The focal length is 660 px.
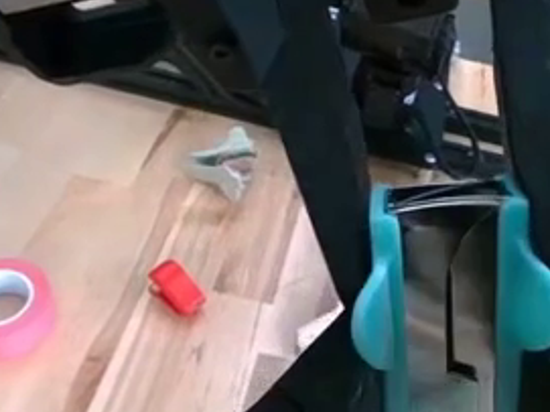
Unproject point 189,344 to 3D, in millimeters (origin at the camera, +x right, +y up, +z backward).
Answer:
(-54, -91, -448)

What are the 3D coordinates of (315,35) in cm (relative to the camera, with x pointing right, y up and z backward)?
(0.6, 2.3, -8.9)

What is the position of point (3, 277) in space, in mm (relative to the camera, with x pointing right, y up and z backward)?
(-167, -45, -447)

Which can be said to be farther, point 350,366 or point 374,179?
point 374,179

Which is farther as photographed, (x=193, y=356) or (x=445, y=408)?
(x=193, y=356)

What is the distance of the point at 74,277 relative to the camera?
1.567 feet

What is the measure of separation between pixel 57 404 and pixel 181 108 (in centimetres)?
28.2

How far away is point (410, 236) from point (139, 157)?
0.486 m

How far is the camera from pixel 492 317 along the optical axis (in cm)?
9.2

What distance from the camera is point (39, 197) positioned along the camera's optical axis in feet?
1.714

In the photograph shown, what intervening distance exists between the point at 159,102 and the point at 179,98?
0.059 feet

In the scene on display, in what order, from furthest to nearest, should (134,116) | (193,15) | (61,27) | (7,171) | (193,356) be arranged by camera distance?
(134,116)
(7,171)
(193,356)
(61,27)
(193,15)

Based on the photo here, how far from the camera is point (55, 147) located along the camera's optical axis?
21.96 inches

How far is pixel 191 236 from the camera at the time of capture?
509 millimetres

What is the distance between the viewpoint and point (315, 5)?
0.292 ft

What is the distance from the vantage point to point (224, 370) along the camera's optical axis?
1.435ft

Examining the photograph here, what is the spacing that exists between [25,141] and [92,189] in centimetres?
7.5

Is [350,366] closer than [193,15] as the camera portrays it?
Yes

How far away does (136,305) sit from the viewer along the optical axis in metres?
0.465

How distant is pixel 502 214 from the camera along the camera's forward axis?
8.7cm

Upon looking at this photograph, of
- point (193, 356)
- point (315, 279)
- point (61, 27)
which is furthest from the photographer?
point (315, 279)

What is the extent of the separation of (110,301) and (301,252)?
0.454 ft

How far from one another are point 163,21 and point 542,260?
0.103 meters
